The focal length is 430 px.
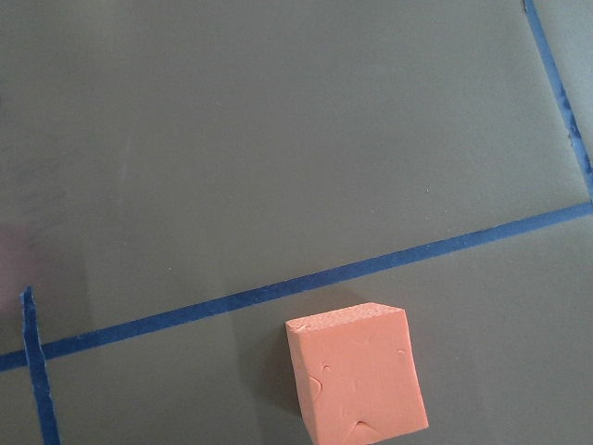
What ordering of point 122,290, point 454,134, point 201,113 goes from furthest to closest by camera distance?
point 454,134 > point 201,113 > point 122,290

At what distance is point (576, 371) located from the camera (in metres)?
0.300

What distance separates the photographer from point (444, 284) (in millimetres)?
296

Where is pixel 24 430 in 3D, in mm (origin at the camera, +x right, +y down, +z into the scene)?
(-161, 121, 252)

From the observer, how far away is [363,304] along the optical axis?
28.4 centimetres

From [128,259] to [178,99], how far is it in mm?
111

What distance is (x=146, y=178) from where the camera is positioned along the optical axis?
28.1 centimetres

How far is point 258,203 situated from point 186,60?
11.0 cm

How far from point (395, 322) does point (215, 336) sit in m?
0.115

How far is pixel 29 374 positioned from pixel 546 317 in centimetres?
33.9

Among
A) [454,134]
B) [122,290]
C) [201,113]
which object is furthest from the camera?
[454,134]

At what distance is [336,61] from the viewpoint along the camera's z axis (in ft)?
1.008

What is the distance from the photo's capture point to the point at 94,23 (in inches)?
11.39

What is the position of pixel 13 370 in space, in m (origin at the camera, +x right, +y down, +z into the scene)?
(-0.169, 0.087, 0.256)

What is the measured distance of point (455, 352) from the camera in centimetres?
29.1

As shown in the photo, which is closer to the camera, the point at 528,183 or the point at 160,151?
the point at 160,151

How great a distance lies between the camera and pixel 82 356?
10.31 inches

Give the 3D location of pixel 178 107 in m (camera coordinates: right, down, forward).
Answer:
(-0.080, -0.079, 0.289)

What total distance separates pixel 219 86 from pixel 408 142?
137 millimetres

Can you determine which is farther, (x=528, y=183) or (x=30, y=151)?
(x=528, y=183)

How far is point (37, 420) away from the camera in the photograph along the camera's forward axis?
10.00 inches

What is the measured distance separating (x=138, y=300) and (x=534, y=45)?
34.2cm
